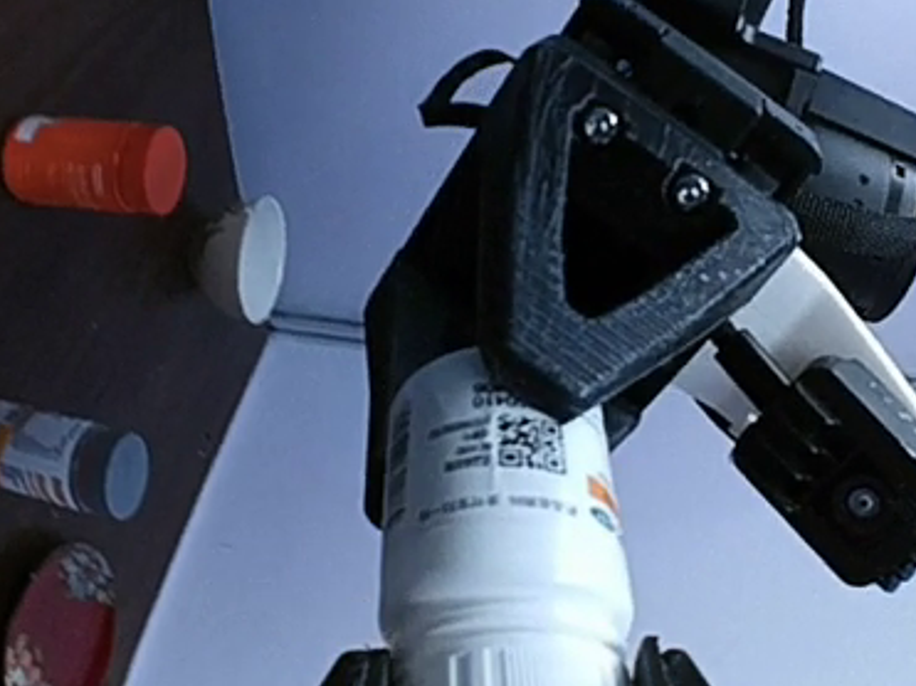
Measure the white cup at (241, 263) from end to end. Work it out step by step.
Actual size ≈ 10.9 cm
Edges: (225, 309), (266, 198)
Apparent size = √((266 − 225)² + (309 − 198)²) = 118 px
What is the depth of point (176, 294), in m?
0.70
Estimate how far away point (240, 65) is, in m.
0.81
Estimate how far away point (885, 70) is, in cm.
71.4
